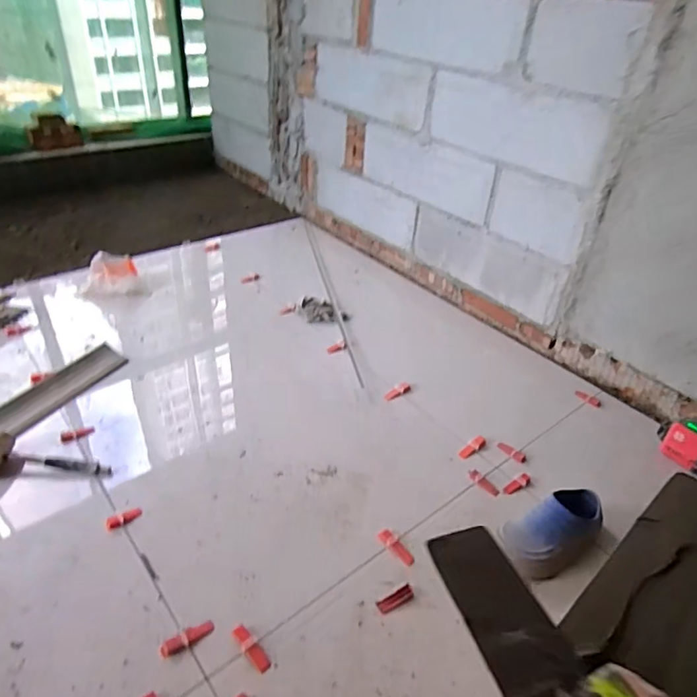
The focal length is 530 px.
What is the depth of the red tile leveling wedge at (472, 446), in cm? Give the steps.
Edges: (459, 458), (484, 438)
Actual size ≈ 7.8 cm
Size in pixels = sqrt((484 - 459)^2 + (458 - 438)^2) = 32 px
Depth = focal length * actual size / size in pixels = 530 * 7.8 / 32 = 129.2 cm
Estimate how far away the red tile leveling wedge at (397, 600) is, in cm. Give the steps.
Edges: (377, 609), (412, 589)
Actual size ≈ 7.3 cm
Size in pixels = sqrt((412 - 377)^2 + (609 - 589)^2) = 40 px
Depth = focal length * actual size / size in pixels = 530 * 7.3 / 40 = 96.7 cm
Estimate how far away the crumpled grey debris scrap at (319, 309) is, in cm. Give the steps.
Edges: (296, 309), (349, 315)
Actual size ≈ 17.6 cm
Size in pixels = sqrt((349 - 296)^2 + (315 - 309)^2) = 53 px
Depth = focal length * actual size / size in pixels = 530 * 17.6 / 53 = 176.0 cm
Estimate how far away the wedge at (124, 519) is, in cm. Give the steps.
Edges: (106, 525), (142, 512)
Actual size ≈ 7.9 cm
Size in pixels = sqrt((142 - 106)^2 + (525 - 512)^2) = 38 px
Depth = focal length * actual size / size in pixels = 530 * 7.9 / 38 = 110.2 cm
